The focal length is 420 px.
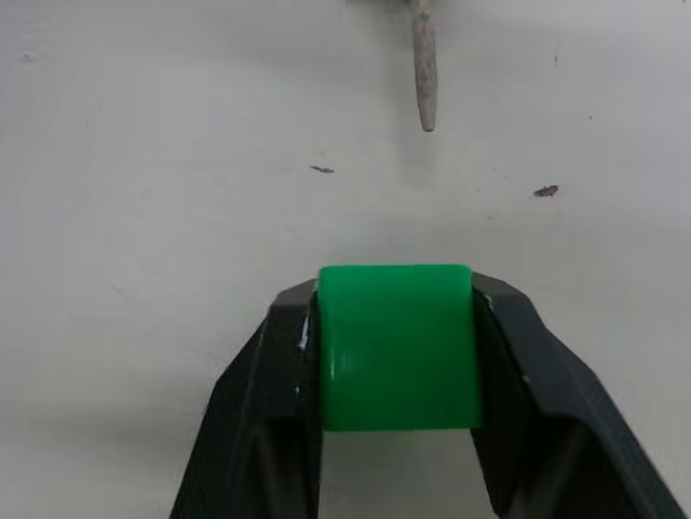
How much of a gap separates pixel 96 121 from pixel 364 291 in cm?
8.7

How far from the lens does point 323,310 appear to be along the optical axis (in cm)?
7.7

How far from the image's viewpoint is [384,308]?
0.076 metres

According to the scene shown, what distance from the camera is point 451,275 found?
0.078 m

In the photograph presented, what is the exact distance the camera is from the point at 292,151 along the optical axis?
0.110 m

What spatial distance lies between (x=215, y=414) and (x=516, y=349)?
4.6cm

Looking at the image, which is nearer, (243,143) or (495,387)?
(495,387)

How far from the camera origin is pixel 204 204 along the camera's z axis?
10.5 centimetres

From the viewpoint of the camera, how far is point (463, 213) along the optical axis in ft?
0.351

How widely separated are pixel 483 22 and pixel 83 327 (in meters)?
0.135

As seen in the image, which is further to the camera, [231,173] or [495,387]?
[231,173]

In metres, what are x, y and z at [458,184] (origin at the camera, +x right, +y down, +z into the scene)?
(0.029, -0.019, 0.109)

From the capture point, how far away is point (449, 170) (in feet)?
0.361

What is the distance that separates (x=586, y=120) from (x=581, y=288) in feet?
0.161

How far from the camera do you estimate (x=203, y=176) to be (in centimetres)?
10.7

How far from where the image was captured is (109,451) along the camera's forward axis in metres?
0.087

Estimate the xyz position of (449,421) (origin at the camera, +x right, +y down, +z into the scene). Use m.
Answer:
(0.017, 0.028, 0.071)

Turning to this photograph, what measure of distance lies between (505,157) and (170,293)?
92 millimetres

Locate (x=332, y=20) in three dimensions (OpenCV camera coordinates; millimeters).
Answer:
(-4, -69, 123)

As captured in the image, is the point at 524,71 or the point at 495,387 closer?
the point at 495,387

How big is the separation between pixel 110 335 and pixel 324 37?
0.097 meters

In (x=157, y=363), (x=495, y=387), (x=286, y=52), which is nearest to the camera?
(x=495, y=387)

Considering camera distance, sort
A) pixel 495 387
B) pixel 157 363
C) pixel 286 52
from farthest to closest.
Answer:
pixel 286 52
pixel 157 363
pixel 495 387
